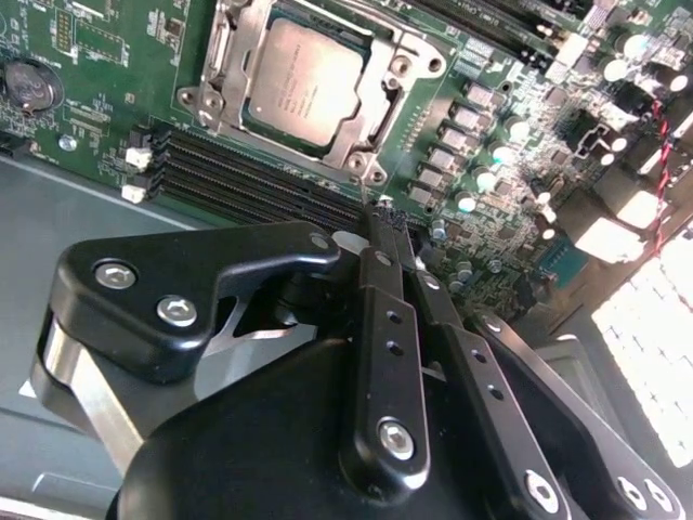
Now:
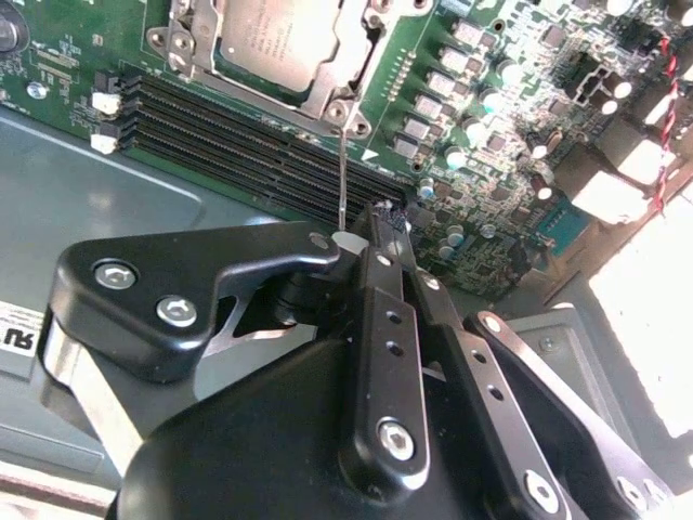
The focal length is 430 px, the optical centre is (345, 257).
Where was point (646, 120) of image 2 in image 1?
[641, 170]
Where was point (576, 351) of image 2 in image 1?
[584, 383]
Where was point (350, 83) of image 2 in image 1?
[369, 138]
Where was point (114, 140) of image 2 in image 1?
[143, 190]
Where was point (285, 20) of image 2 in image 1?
[311, 83]
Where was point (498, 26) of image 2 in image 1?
[506, 87]
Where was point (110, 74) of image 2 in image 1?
[144, 131]
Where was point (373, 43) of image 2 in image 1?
[391, 103]
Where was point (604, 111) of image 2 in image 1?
[603, 162]
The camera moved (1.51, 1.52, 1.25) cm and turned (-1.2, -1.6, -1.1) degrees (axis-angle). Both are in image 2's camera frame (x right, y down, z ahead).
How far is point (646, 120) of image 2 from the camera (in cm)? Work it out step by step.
Same point in image 1: (641, 170)
Lens distortion: small
With the camera's turn undone = (641, 170) rotated by (1.2, 1.6, 1.1) degrees = (662, 165)
Disparity in y = 165 - 120 = 45 px
Pixels from centre = 165 - 257 = -92 px
Depth = (focal length * move down - pixels from centre * move ahead) / disparity = (430 * 1.52 - (-92) * 1.25) / 45 = (653.6 - (-115)) / 45 = 768.6 / 45 = 17.1 cm
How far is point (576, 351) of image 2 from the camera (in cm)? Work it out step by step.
Same point in image 1: (584, 383)
Lens distortion: small
With the camera's turn undone = (584, 383) rotated by (1.2, 1.6, 1.1) degrees = (596, 380)
Disparity in y = 380 - 351 = 29 px
Pixels from centre = 380 - 257 = 123 px
Depth = (focal length * move down - pixels from centre * move ahead) / disparity = (430 * 1.52 - 123 * 1.25) / 29 = (653.6 - 153.75) / 29 = 499.85 / 29 = 17.2 cm
